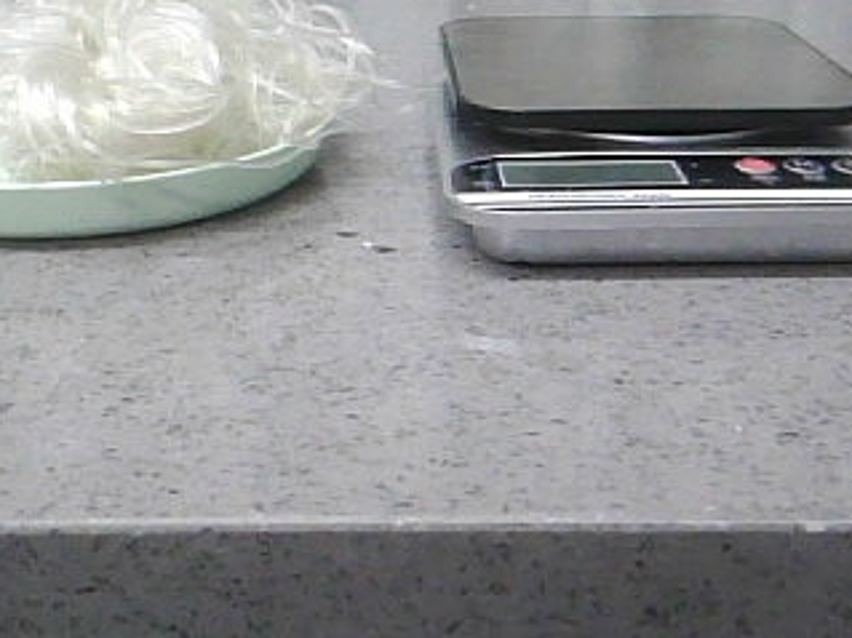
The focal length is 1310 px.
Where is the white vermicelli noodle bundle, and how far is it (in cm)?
(196, 38), 39.6 cm
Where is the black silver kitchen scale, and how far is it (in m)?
(580, 140), 0.420 m
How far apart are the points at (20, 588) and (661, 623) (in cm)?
12.9
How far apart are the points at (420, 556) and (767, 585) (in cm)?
7.0
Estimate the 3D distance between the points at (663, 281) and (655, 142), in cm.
6.0
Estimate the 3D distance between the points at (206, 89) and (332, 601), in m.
0.181
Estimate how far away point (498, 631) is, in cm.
26.7
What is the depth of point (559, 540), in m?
0.260
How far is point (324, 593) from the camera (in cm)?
26.4
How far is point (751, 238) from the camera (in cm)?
36.6
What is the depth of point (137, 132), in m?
0.384
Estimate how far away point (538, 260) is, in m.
0.373
